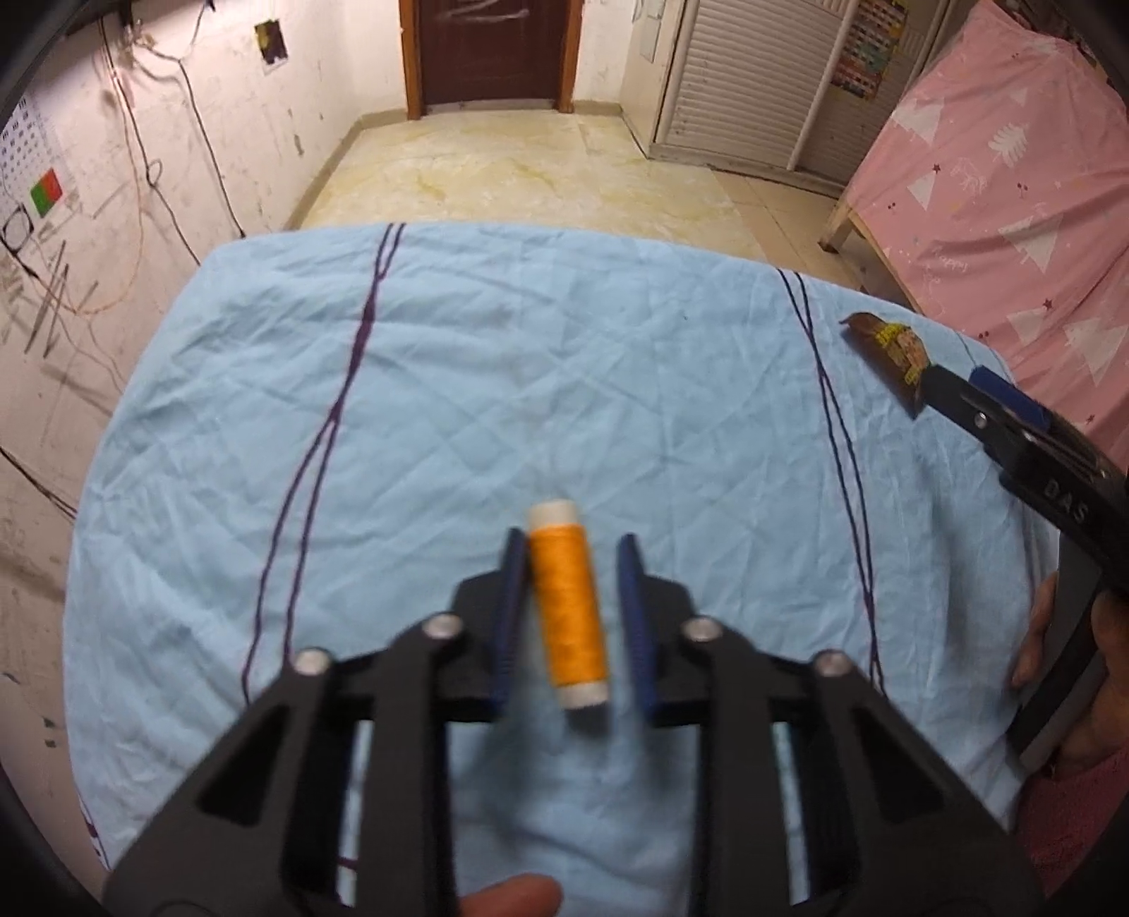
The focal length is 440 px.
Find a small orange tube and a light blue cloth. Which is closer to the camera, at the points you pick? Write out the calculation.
Small orange tube: at (570, 628), depth ≈ 10.3 cm
Light blue cloth: at (636, 380), depth ≈ 16.0 cm
Comparison: 10.3 < 16.0
Closer: small orange tube
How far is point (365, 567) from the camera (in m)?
0.120
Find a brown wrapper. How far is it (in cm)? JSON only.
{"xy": [891, 348], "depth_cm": 17.3}
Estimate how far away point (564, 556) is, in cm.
11.3
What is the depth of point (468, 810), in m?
0.088
